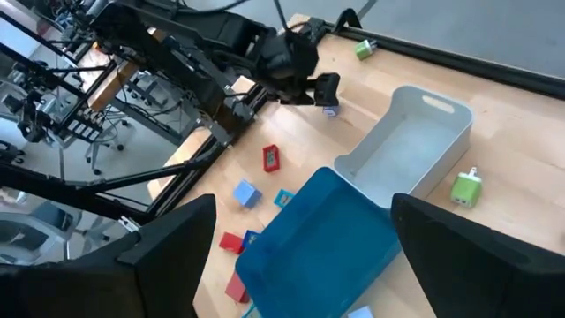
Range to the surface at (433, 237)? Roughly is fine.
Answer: Roughly 83 millimeters.
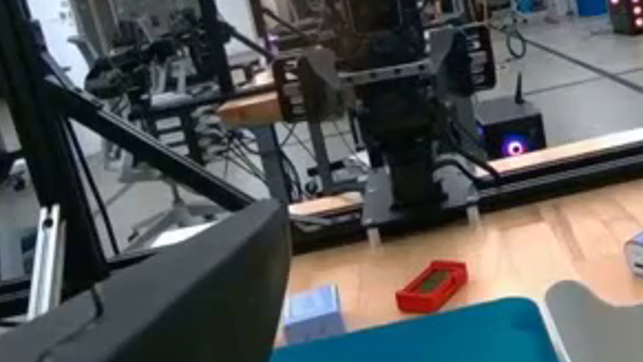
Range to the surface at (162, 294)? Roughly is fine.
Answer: Roughly 79 millimeters.
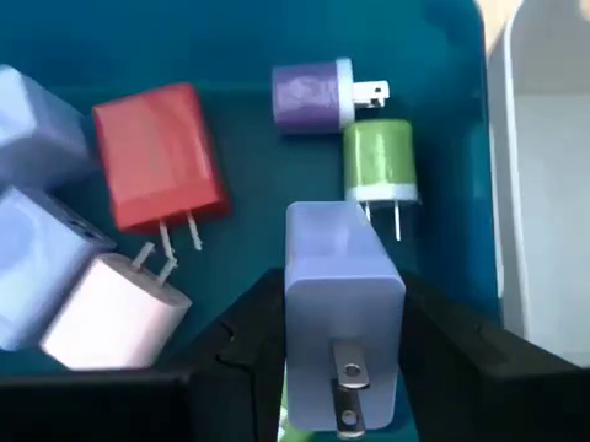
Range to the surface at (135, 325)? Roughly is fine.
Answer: Roughly 159 millimeters.
